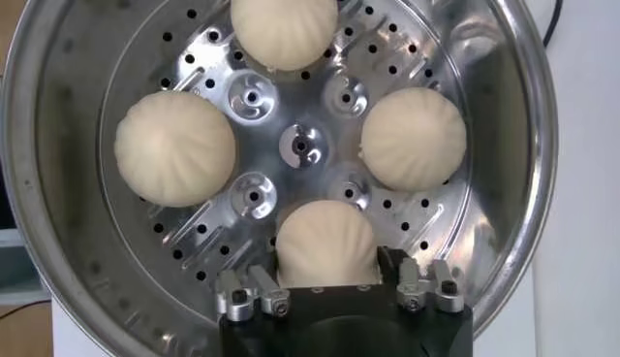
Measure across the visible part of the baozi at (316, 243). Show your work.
Physical span ≈ 7.2 cm
Endpoints: (275, 246), (375, 240)
Apparent span = √((375 - 275)² + (246 - 240)²) = 100 px
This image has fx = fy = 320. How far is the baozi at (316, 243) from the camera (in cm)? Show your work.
Depth = focal length × physical span / apparent span = 320 × 7.2 / 100 = 23.0 cm
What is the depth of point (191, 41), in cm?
22.8
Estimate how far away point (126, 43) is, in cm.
20.9
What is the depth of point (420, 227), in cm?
24.3
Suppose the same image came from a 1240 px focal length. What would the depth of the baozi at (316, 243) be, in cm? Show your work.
Depth = focal length × physical span / apparent span = 1240 × 7.2 / 100 = 89.3 cm
